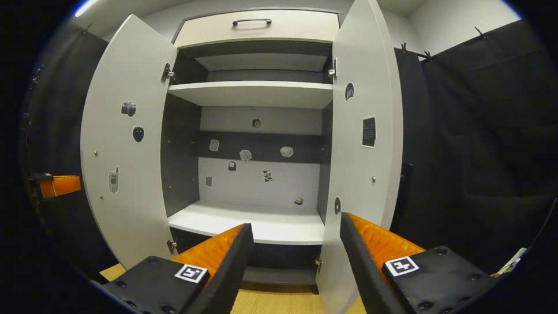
Estimate depth: the point at (318, 202). (in millimetres) Digits only.
669
How far back from the lens is the point at (424, 135)? (in millimetres) Digits only.
740
The point at (181, 67) or the point at (293, 189): which one is nearer the camera?
point at (181, 67)
